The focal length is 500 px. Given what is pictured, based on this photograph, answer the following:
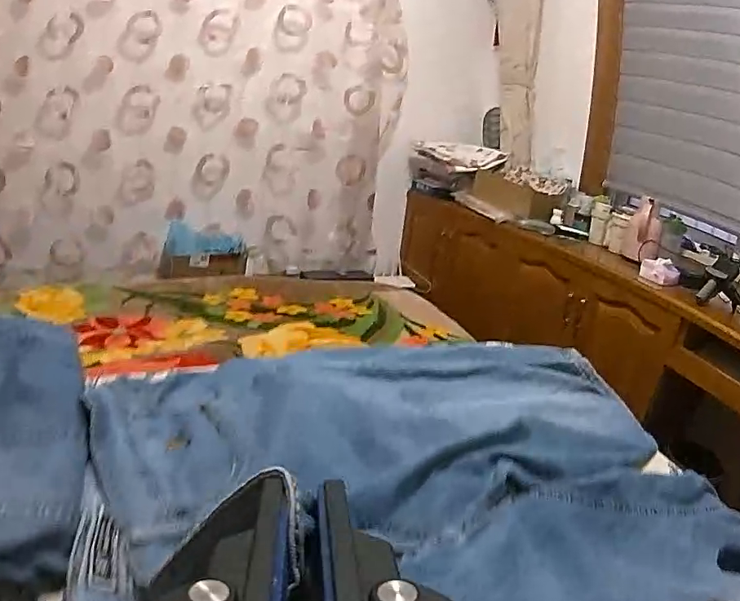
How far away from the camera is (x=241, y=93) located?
1949 millimetres

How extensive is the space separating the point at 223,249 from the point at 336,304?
29.49 inches

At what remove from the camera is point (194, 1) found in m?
1.710

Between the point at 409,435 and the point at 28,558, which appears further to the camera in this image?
the point at 409,435

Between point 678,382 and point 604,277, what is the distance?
0.406 m

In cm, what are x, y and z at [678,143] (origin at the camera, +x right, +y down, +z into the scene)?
(122.1, -64.7, 164.3)

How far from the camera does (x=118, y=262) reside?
6.360 ft

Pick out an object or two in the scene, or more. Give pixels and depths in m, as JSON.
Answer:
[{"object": "patterned curtain", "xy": [148, 109], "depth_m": 1.791}]

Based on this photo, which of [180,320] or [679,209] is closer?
[180,320]

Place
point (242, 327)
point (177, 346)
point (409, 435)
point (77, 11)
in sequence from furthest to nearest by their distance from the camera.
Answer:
point (77, 11) > point (242, 327) > point (177, 346) > point (409, 435)

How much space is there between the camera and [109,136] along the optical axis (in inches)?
68.92

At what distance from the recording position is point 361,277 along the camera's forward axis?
238.0 cm

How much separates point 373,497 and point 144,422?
0.190 m

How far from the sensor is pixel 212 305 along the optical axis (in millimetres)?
1332

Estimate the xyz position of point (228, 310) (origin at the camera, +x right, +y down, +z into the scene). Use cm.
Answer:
(-38.4, 2.3, 133.0)

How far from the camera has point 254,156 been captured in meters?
2.064

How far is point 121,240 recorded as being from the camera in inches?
75.44

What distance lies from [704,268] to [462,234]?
3.371 ft
